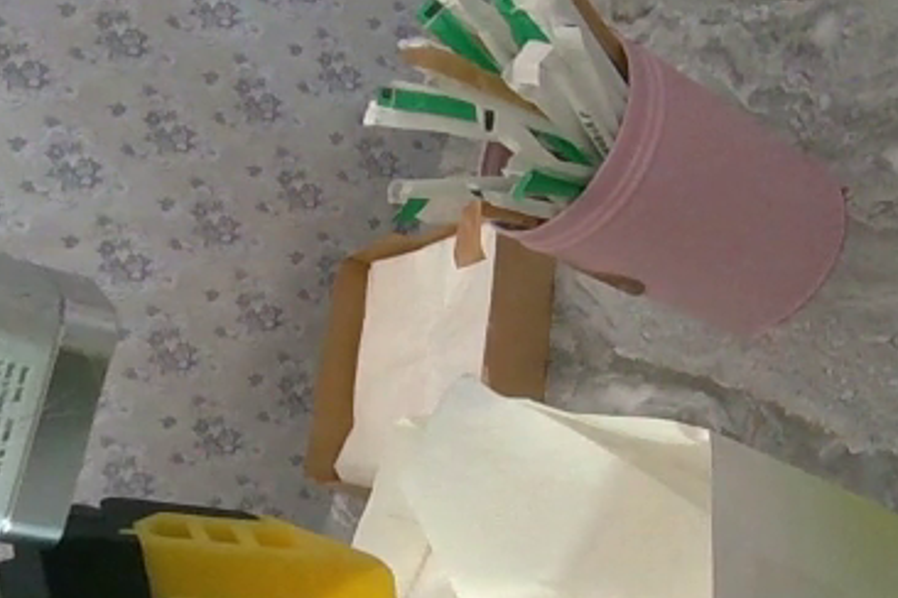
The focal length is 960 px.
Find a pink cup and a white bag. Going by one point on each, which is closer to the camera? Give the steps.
Pink cup: at (702, 214), depth ≈ 44.6 cm
White bag: at (626, 577), depth ≈ 24.3 cm
Compare the depths: 24.3 < 44.6
Answer: white bag
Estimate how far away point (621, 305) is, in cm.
60.5
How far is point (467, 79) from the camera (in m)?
0.430
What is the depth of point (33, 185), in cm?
76.5
